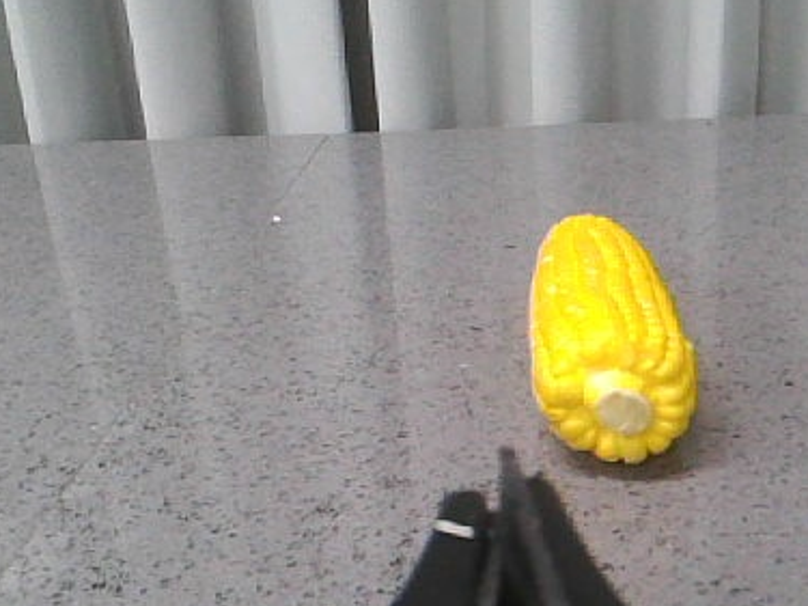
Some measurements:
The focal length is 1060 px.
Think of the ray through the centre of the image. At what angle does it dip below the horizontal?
22°
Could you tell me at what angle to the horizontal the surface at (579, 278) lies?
16°
